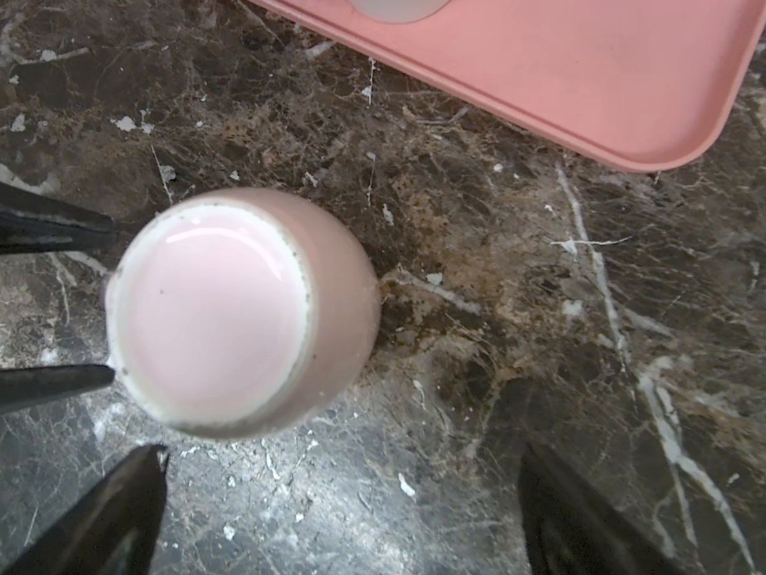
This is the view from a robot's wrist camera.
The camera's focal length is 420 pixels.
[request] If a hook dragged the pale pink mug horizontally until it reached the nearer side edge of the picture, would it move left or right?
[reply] left
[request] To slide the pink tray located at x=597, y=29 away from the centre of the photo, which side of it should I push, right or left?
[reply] left
